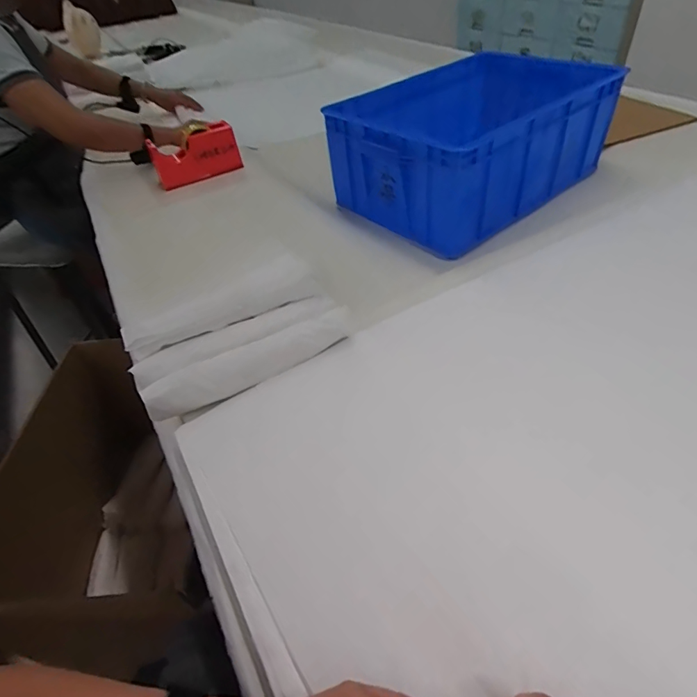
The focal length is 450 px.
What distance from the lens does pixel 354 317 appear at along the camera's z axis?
637 mm

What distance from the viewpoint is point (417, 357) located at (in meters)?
0.67

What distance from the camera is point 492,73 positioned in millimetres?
1039

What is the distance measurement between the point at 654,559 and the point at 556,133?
71.9cm

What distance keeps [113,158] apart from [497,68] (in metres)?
0.94

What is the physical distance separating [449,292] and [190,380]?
0.40 metres

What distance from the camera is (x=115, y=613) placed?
658 millimetres

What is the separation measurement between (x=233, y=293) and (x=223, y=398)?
0.17 meters

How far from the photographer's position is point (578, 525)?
0.58 m

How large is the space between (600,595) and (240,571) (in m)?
0.42

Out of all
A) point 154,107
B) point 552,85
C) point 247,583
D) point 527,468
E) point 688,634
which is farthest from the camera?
point 154,107

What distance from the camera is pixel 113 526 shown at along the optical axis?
3.755 ft

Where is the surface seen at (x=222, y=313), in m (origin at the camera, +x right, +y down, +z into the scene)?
(-0.177, -0.050, 0.631)

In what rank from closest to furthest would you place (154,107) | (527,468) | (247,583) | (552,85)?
(247,583) → (527,468) → (552,85) → (154,107)

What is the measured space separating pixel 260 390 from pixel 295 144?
3.370 ft

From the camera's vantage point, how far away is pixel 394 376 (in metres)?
0.64

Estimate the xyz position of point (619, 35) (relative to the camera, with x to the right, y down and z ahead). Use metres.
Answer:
(1.226, -1.418, 2.023)

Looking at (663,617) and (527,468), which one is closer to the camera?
(663,617)

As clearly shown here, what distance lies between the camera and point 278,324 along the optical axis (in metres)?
0.65

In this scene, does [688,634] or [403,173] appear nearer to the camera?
[688,634]

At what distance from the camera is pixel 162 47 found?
1942mm

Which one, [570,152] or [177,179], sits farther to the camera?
[177,179]

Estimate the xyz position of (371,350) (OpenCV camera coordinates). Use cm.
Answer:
(3.3, 0.3, 63.9)
